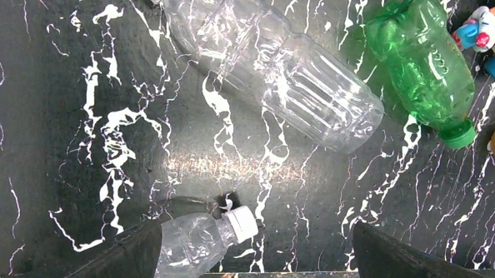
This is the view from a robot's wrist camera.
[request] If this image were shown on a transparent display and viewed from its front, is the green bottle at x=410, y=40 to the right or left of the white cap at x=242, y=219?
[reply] right
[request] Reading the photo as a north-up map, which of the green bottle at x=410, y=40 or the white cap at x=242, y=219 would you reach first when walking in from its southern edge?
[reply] the white cap
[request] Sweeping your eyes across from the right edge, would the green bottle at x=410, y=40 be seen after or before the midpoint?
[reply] before
